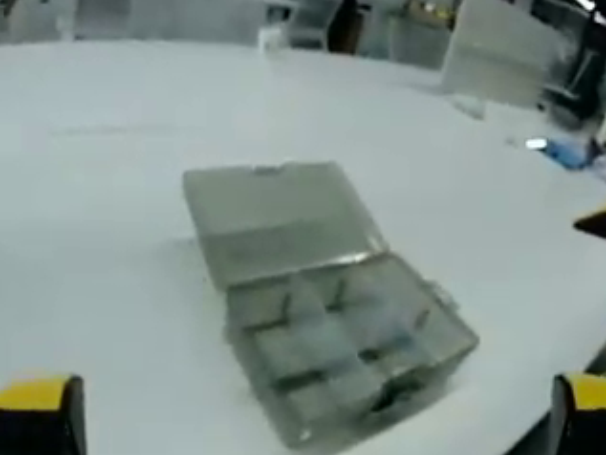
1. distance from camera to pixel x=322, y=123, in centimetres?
about 72.4 centimetres
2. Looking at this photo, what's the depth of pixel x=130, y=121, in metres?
about 0.569 metres
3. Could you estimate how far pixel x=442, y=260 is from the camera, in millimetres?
about 451 millimetres
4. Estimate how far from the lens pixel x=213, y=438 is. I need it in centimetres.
about 23.3 centimetres
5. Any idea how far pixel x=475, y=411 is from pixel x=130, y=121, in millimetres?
about 583 millimetres
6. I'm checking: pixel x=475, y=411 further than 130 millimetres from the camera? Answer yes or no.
yes
